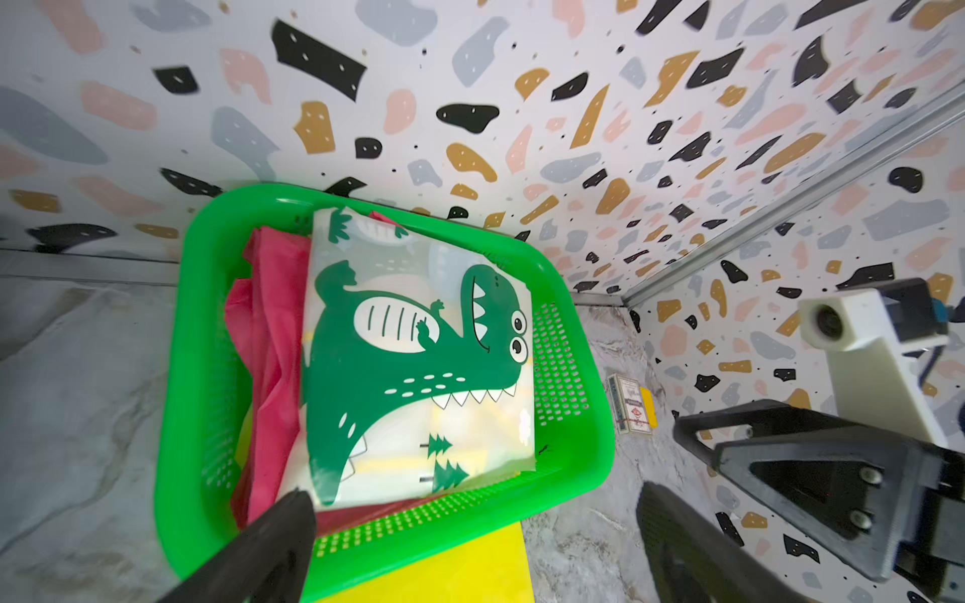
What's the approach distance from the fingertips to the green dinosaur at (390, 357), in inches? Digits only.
5.6
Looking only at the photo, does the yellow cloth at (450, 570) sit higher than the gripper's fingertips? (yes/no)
no
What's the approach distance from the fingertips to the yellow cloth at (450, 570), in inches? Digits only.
4.0
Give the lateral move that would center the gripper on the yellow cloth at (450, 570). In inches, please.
0.9 left
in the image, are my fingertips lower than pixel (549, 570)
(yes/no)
no
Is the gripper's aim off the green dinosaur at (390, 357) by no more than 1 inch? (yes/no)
no
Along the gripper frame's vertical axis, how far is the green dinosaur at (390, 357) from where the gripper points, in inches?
2.0 down
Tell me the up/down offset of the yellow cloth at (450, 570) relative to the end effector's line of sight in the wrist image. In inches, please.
9.0 down
